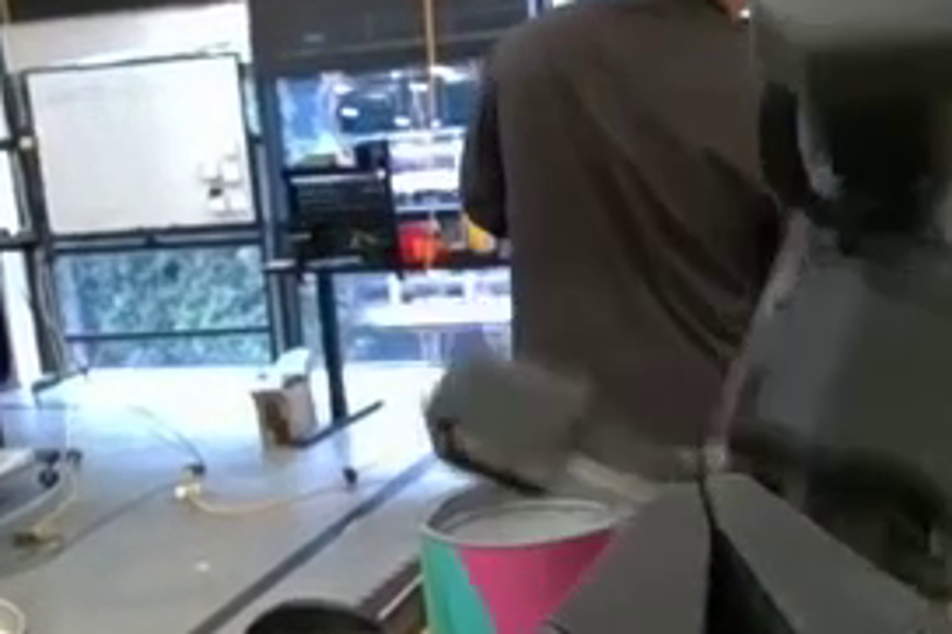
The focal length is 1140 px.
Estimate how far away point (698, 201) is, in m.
1.294
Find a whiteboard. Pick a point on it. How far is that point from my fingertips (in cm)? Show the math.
Where the fingertips would meet: pixel (697, 528), depth ≈ 11.0 cm
Whiteboard: pixel (141, 124), depth ≈ 505.9 cm
Forward = object depth − fingertip depth = 505.9 − 11.0 = 494.9 cm
Right of the fingertips ≈ -202.7 cm
Down from the fingertips ≈ -93.8 cm
Straight-line distance = √(forward² + right² + down²) = √(494.9² + (-202.7)² + (-93.8)²) = 543.0 cm
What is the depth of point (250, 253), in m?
5.081
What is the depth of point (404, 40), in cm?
496.2
